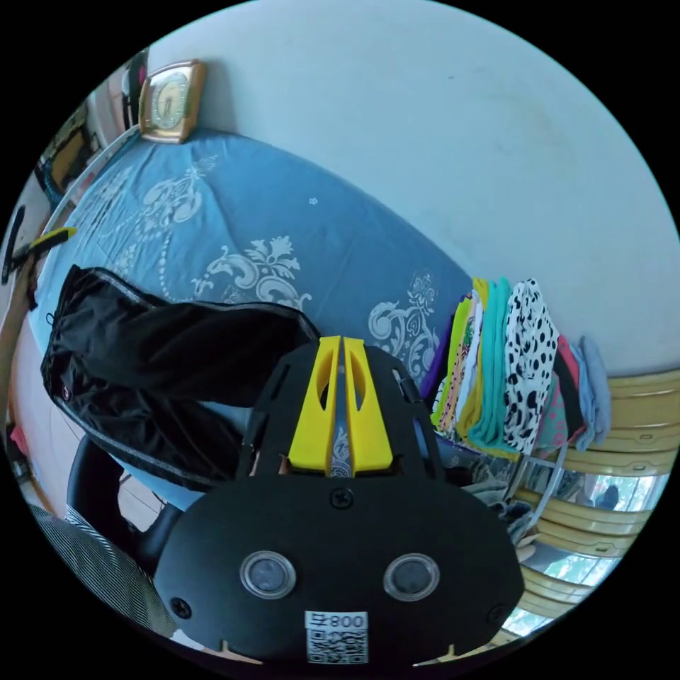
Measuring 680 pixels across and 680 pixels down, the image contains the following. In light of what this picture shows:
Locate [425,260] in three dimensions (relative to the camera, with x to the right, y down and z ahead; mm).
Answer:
(323, -339, 707)

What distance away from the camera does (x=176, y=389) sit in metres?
0.412

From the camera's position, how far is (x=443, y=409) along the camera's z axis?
0.512m

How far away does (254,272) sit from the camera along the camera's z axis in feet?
1.705

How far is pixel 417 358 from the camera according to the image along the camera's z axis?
0.659 meters

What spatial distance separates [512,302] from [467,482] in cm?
58.4

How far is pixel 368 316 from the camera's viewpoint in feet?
2.014

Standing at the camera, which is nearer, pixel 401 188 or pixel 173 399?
pixel 173 399

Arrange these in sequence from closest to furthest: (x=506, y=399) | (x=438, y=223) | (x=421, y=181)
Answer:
(x=506, y=399), (x=421, y=181), (x=438, y=223)

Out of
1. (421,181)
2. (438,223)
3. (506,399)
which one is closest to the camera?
(506,399)

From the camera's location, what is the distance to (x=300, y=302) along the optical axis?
555 millimetres

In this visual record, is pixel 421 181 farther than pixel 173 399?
Yes

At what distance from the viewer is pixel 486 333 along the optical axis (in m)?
0.448

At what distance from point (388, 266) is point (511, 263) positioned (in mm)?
552

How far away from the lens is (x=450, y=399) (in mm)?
512

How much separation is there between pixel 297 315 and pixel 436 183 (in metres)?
0.638

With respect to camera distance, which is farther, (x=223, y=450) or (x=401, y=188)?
(x=401, y=188)

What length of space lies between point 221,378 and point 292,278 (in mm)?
341

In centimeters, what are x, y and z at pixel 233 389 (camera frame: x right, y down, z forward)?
(-28.9, 11.4, 47.1)

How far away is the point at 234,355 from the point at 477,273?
1018 mm

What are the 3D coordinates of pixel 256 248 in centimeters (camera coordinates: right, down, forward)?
(-25.9, -29.0, 52.3)

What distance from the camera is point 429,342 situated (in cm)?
68.2

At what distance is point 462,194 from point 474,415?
2.241 ft
